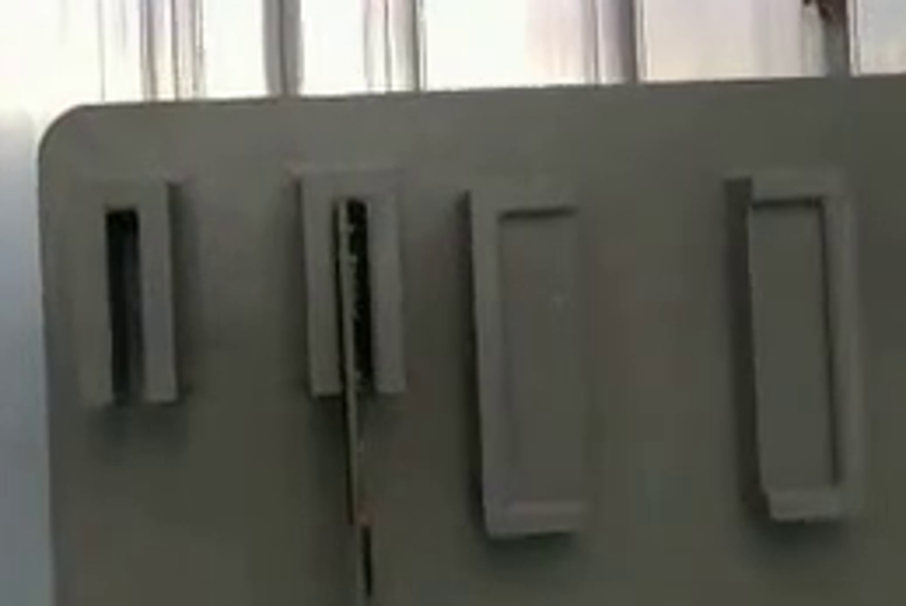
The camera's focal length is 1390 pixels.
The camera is 249 mm above the table.
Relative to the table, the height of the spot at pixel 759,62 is 0 mm.
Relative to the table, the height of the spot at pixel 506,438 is 18 mm.
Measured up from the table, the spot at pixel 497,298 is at 18 mm.
